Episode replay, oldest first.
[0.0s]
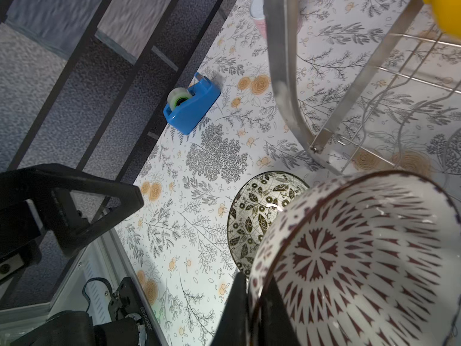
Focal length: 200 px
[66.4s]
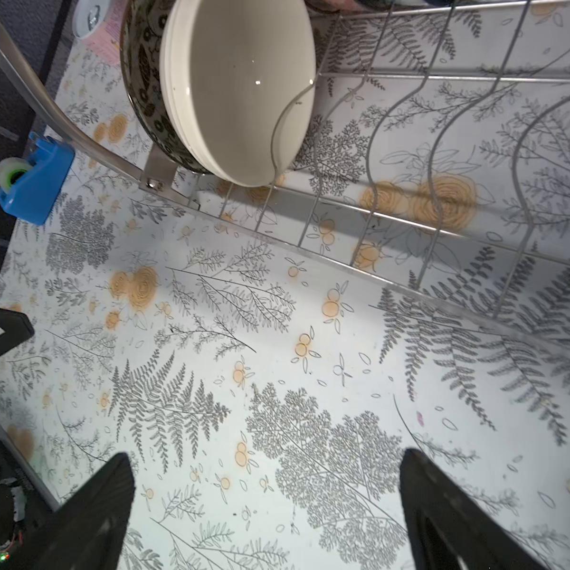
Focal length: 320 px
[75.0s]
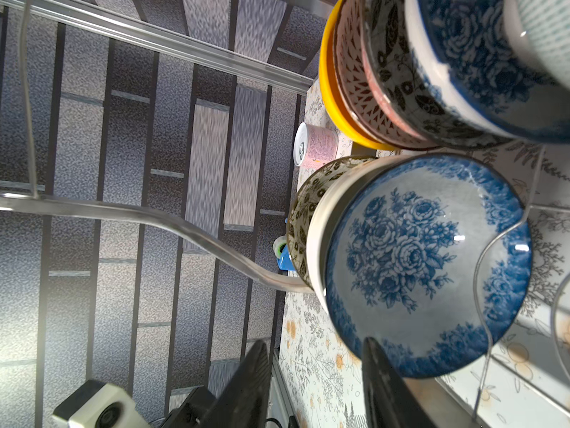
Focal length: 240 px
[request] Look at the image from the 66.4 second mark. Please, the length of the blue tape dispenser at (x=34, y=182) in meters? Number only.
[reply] 0.115
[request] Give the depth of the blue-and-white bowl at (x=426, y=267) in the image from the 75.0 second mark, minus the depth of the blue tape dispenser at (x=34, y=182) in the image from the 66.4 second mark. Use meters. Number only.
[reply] -0.275
